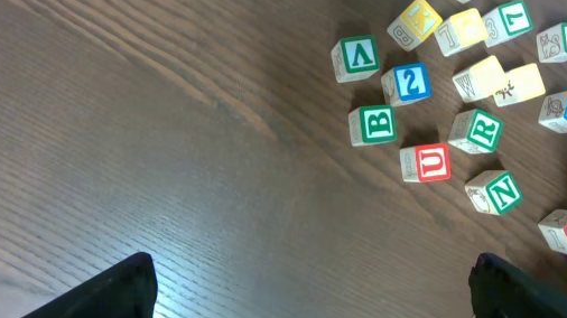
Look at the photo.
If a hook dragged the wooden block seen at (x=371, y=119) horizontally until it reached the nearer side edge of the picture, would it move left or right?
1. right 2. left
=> 1. right
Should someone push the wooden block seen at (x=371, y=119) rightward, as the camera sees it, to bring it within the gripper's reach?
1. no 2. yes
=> 1. no
